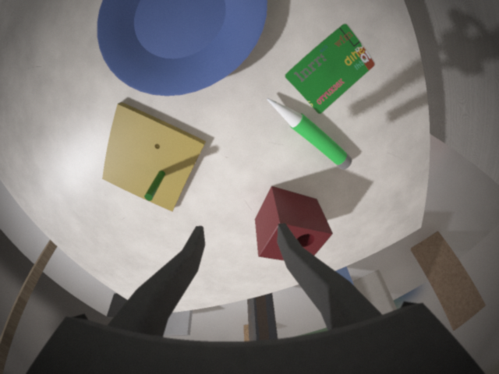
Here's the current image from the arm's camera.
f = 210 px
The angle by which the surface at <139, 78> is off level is 25°.
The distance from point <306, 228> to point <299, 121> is 10.2 centimeters.
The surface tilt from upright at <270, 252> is 90°.
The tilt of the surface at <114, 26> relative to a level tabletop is 25°.
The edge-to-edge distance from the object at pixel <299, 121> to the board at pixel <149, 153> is 7.4 centimeters.
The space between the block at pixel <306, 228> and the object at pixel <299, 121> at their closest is 5.2 centimeters.
